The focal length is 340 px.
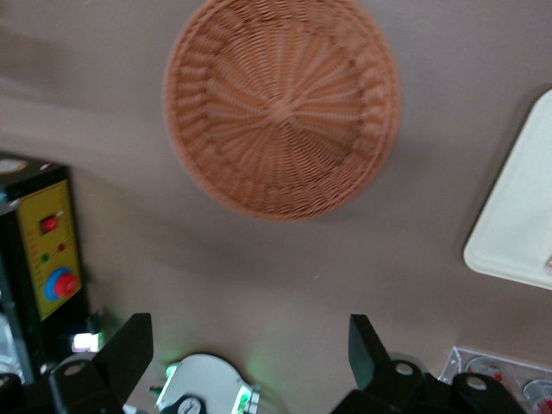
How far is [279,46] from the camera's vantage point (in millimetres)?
424

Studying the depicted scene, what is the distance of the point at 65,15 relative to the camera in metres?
0.474

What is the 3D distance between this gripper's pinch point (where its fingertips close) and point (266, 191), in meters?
0.340

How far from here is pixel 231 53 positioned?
0.438 m

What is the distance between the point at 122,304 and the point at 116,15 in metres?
0.523

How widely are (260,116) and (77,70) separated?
0.295 meters

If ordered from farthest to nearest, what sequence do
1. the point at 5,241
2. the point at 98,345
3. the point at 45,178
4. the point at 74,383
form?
1. the point at 98,345
2. the point at 45,178
3. the point at 5,241
4. the point at 74,383

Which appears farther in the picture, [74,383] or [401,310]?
[401,310]

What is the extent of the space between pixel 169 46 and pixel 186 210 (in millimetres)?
250

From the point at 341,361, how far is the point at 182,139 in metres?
0.488

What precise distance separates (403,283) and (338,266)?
10.6cm

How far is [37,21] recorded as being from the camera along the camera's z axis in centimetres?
48.5

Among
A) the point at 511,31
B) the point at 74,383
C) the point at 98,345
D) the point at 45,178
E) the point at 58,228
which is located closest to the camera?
the point at 74,383

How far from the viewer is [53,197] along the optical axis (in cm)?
54.4

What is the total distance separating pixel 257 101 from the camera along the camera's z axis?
1.492 ft

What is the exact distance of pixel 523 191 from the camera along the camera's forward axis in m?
0.445

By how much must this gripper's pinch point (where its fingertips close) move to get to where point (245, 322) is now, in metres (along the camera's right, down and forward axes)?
(-0.051, 0.159, 0.474)

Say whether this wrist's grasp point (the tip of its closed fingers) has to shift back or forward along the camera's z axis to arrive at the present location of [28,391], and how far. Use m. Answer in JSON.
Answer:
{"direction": "back", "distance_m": 0.061}

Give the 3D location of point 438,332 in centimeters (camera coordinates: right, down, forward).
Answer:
(27.0, 20.4, 56.1)

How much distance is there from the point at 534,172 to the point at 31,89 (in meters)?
0.747

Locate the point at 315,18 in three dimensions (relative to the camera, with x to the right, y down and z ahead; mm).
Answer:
(44, -228, 393)

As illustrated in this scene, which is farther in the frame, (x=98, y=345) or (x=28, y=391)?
(x=98, y=345)

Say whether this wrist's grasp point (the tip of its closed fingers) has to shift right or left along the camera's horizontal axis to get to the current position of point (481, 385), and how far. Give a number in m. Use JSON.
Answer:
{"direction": "right", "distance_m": 0.069}

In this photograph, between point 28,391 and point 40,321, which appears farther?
point 40,321

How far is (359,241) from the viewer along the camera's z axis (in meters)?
0.523

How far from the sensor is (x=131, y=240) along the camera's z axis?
611 mm

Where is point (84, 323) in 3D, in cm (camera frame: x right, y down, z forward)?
(-38.6, 22.3, 66.0)
